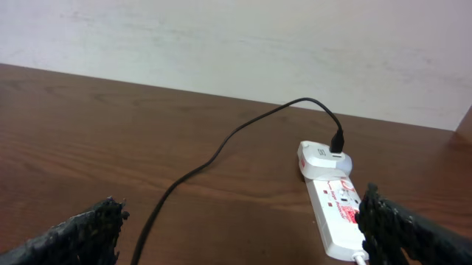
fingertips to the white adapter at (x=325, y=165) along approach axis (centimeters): 20.6
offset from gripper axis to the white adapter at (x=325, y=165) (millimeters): 123 to the right; 107 down
